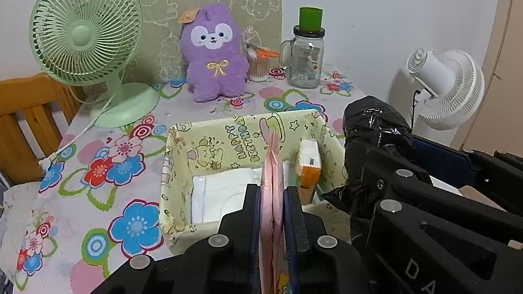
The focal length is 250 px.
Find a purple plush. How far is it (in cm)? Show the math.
Position in the image: (211, 39)
Edge pixels: (185, 58), (240, 47)
Apparent size = √((240 - 185)² + (58 - 47)²) = 56 px
True size ≈ 12.2 cm
Distance = focal length · true size / apparent size = 250 · 12.2 / 56 = 54.5 cm
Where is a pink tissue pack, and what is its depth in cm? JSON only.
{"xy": [271, 237], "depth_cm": 10.1}
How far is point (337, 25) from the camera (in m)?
0.670
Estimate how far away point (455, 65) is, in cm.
65.3
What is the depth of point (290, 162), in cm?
36.8
